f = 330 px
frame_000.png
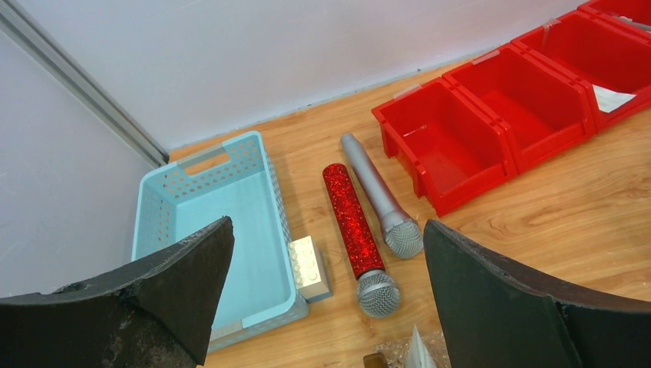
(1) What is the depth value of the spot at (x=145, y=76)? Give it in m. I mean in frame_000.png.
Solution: Approximately 0.573m.
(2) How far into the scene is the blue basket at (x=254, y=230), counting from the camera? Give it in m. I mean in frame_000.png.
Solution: Approximately 0.519m.
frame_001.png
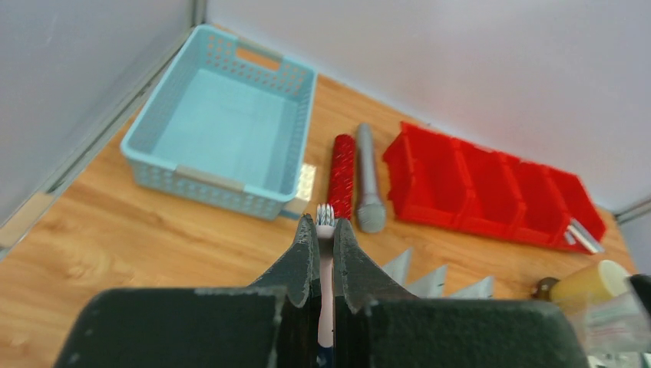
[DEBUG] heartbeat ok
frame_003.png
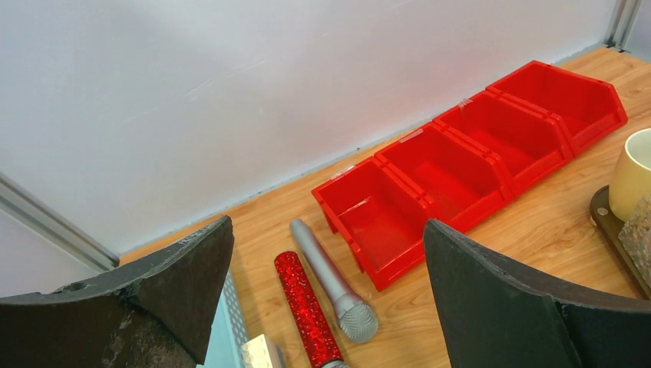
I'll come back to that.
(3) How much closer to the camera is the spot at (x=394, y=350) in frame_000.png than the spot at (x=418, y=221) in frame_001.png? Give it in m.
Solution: 0.284m.
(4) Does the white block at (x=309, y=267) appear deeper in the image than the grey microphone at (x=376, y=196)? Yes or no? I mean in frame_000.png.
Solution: No.
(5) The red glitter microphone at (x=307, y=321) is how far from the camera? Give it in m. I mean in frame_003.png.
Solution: Approximately 0.425m.
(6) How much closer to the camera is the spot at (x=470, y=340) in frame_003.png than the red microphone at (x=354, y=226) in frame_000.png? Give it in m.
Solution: 0.338m.
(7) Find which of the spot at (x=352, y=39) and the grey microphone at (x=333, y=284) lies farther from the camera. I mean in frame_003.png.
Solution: The spot at (x=352, y=39).
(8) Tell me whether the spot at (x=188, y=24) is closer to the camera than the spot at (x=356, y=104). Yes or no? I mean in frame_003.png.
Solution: Yes.
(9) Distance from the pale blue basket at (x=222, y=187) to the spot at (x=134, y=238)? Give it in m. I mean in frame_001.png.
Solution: Approximately 0.128m.
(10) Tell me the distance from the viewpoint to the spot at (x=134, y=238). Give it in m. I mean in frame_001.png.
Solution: Approximately 0.405m.
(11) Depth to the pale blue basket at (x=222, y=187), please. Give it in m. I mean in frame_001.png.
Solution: Approximately 0.399m.
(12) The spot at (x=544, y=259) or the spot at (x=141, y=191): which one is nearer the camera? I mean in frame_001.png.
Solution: The spot at (x=141, y=191).
